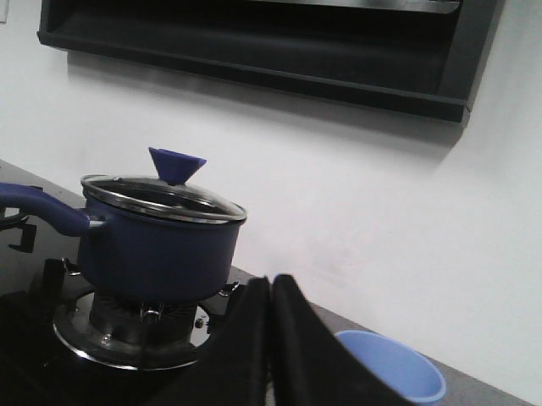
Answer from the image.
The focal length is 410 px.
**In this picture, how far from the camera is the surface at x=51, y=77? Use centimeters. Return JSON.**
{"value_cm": 99.2}

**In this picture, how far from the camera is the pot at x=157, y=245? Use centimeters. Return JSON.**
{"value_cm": 37.4}

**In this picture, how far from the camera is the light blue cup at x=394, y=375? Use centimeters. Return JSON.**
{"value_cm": 32.5}

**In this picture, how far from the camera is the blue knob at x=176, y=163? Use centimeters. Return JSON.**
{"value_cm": 42.2}

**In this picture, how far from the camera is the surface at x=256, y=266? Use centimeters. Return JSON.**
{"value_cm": 70.2}

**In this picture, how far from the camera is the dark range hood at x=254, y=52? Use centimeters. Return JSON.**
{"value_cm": 65.6}

